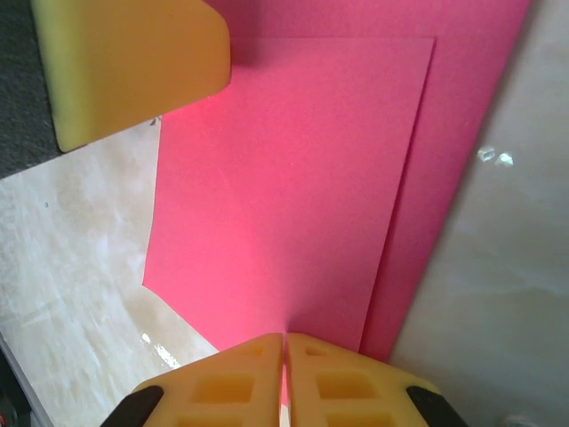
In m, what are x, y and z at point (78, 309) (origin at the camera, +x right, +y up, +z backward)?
(-0.112, -0.050, -0.188)

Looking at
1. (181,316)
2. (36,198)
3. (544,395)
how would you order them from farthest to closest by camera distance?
(36,198), (181,316), (544,395)

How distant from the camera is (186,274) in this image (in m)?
0.118

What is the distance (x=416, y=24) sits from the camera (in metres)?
0.062

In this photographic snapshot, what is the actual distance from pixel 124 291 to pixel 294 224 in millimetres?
101

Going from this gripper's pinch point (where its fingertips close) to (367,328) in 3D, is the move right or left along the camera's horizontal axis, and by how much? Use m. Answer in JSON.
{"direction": "right", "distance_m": 0.018}

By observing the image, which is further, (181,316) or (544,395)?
(181,316)

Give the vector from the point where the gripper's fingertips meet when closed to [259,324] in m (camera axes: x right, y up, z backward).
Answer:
(-0.008, 0.005, -0.006)

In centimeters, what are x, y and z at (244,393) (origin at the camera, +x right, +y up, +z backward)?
(-0.8, -3.6, -7.1)

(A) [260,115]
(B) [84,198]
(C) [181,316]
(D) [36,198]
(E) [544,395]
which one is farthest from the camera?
(D) [36,198]

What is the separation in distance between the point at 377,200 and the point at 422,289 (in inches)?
0.77

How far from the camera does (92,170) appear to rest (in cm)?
15.1

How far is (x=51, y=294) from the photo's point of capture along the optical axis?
0.214m

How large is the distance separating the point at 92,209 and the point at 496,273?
0.158 metres

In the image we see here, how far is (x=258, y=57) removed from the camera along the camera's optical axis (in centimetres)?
8.4

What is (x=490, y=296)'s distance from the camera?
2.41 inches

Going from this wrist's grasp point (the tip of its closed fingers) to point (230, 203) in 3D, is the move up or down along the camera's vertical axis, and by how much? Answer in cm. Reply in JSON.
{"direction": "up", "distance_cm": 3.9}

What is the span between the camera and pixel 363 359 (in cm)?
7.3

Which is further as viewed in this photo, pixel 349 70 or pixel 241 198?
pixel 241 198

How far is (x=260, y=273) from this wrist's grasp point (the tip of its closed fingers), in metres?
0.021

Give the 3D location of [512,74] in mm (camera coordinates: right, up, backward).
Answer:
(36, 23, -55)

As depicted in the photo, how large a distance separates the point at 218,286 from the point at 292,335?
3.2cm

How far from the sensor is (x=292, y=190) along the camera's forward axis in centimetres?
8.4

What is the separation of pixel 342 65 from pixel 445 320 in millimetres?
55

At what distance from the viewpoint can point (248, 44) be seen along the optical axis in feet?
0.281

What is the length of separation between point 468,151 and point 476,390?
0.145 ft

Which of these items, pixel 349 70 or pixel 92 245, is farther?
pixel 92 245
